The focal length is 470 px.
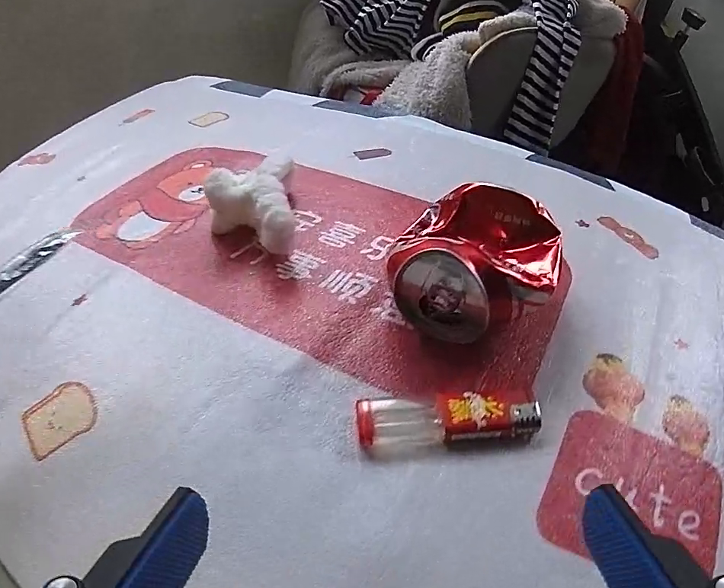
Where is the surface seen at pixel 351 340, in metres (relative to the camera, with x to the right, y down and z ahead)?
(-0.005, 0.024, 0.243)

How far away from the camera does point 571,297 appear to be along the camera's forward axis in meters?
0.274

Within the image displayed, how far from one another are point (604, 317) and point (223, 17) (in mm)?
1057

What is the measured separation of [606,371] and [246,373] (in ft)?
0.619

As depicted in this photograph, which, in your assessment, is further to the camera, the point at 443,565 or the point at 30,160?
the point at 30,160

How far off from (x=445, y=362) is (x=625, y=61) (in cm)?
75.2

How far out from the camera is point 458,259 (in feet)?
0.683

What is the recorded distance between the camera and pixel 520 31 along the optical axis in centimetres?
55.2

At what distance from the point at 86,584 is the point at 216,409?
14.5 cm

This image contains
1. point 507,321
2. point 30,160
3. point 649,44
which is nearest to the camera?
point 507,321

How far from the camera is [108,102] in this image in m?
0.970

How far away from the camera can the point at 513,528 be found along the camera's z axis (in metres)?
0.162

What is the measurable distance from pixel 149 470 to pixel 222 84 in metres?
0.590

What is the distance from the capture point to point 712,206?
0.592m

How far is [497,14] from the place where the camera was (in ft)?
2.059

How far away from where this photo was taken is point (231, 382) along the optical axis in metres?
0.220

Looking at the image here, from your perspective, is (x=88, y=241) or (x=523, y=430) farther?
(x=88, y=241)

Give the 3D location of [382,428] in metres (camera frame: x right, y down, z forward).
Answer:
(0.008, 0.057, 0.193)

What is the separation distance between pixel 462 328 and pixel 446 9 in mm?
689

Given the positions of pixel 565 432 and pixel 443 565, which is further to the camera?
pixel 565 432

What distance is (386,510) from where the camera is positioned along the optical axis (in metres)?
0.170

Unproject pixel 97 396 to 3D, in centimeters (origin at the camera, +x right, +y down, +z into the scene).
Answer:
(-13.8, 4.8, 21.2)

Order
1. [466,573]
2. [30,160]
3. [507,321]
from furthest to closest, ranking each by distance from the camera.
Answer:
[30,160] → [507,321] → [466,573]
